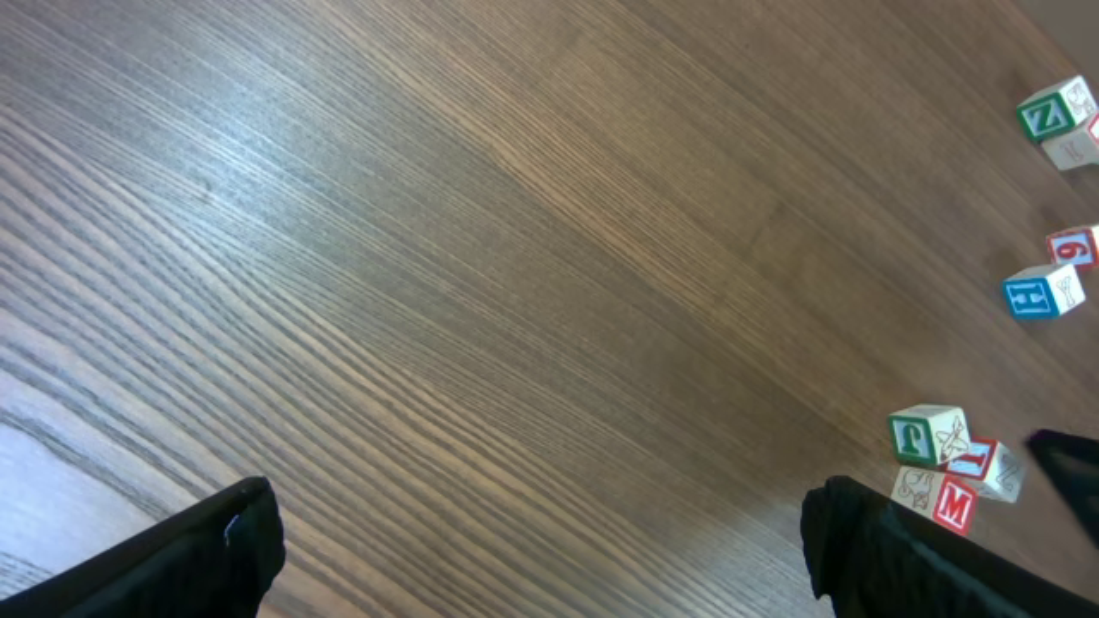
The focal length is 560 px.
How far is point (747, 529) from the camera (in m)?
0.331
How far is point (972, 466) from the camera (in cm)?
34.9
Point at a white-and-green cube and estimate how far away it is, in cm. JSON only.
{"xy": [929, 430], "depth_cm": 34.6}
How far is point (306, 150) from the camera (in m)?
0.278
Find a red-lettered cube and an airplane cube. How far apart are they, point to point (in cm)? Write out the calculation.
Red-lettered cube: pixel (1070, 246), depth ≈ 41.7 cm
Airplane cube: pixel (1043, 290), depth ≈ 38.8 cm
Offset across the image ≈ 5.8 cm
Depth offset = 41.7 - 38.8 = 2.9 cm
Distance = √(offset across the image² + depth offset²) = √(5.8² + 2.9²) = 6.5 cm
